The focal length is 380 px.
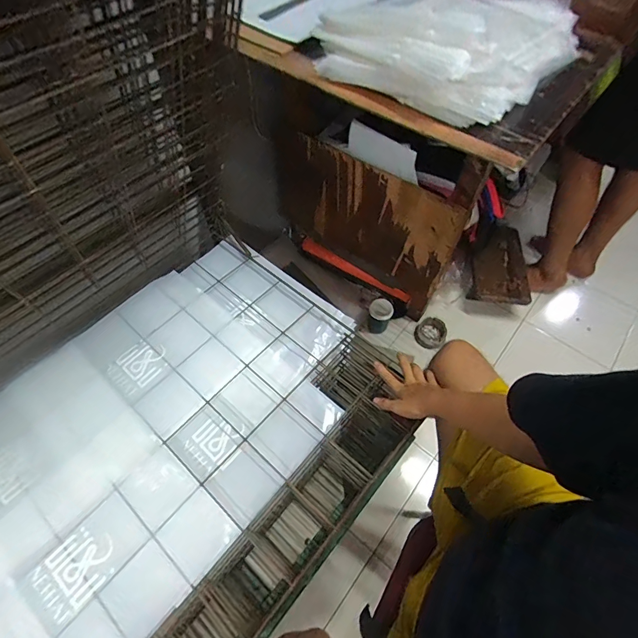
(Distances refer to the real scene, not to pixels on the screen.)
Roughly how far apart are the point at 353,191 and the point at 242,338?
0.533 m

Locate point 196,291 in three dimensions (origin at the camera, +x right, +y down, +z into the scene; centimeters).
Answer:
(-27.1, -6.1, 84.5)

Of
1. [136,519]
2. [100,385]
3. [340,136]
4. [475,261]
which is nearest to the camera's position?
[136,519]

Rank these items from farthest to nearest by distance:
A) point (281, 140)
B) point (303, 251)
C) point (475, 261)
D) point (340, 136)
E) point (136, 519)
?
point (303, 251), point (475, 261), point (281, 140), point (340, 136), point (136, 519)

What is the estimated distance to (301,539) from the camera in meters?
0.971

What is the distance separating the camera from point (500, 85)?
23.06 inches

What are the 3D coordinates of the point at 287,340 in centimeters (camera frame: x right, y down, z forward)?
(-6.6, 4.4, 79.4)

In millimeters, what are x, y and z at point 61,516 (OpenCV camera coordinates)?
(-412, 316, 614)

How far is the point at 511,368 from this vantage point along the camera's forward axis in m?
1.294

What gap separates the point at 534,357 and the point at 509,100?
910 millimetres

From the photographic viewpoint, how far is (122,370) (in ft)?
2.414

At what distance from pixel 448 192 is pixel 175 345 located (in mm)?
745

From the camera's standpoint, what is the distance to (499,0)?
2.485ft

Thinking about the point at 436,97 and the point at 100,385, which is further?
the point at 100,385

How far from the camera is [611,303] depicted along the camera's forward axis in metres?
1.266

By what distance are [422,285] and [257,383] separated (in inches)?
24.60

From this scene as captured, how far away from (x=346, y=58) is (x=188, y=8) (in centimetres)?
27.5

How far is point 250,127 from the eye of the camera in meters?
1.077

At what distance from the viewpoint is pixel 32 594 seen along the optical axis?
55.7 cm

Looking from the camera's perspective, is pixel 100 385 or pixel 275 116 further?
pixel 275 116

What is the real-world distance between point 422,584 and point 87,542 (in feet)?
1.657

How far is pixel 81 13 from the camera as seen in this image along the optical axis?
48.2 cm

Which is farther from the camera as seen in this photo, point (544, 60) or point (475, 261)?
point (475, 261)
